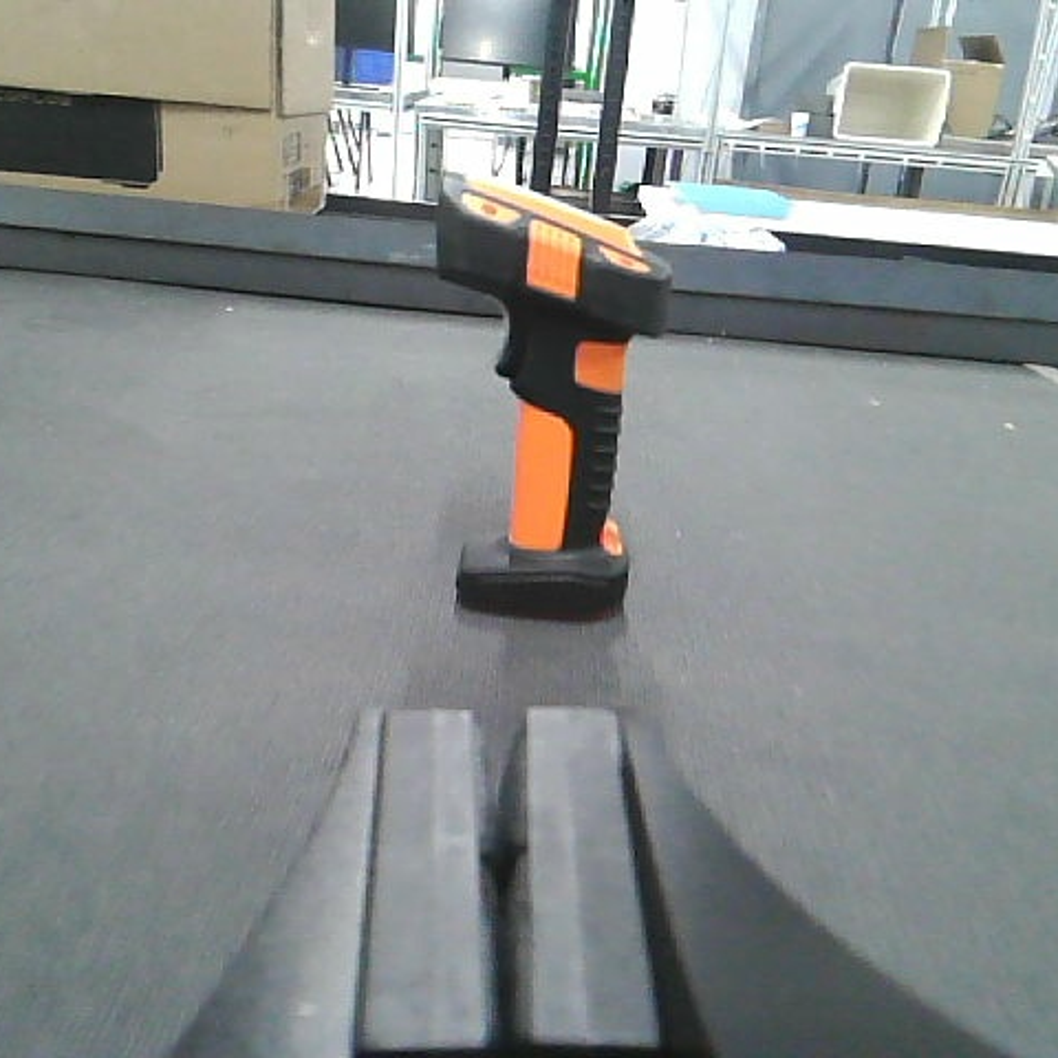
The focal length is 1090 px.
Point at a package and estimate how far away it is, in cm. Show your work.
Pixel: (142, 148)
Edge pixels: (54, 188), (62, 93)
Size in pixels = sqrt((62 - 54)^2 + (188 - 93)^2) = 95 px
Real size ≈ 8.3 cm
Distance = focal length * real size / size in pixels = 1090 * 8.3 / 95 = 95.2 cm
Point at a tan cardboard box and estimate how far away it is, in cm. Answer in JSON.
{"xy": [221, 54], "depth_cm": 95.6}
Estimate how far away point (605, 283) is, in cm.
39.0
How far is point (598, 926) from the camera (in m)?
0.08
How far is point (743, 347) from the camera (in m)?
0.98
